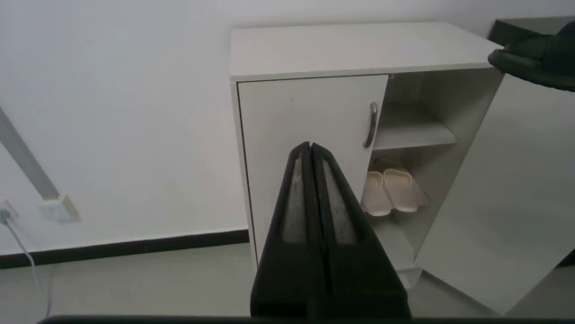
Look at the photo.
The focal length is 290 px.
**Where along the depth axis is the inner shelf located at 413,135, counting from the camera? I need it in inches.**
27.4

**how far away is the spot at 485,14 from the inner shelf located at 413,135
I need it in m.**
0.354

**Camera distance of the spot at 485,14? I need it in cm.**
71.4

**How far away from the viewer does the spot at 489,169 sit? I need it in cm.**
63.4

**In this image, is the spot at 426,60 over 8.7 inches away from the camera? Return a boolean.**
True

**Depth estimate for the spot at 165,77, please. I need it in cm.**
69.3

